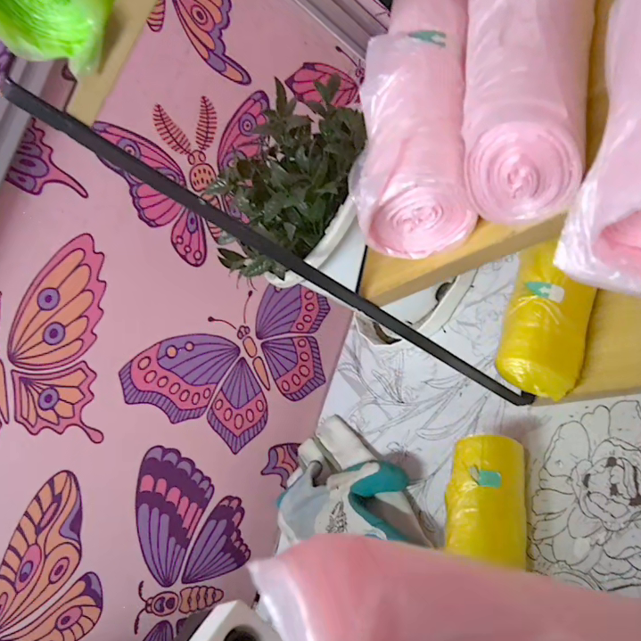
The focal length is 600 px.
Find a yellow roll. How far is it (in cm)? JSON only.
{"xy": [543, 343], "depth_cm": 38.8}
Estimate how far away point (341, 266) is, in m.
0.511
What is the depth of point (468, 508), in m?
0.398
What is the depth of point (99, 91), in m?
0.240
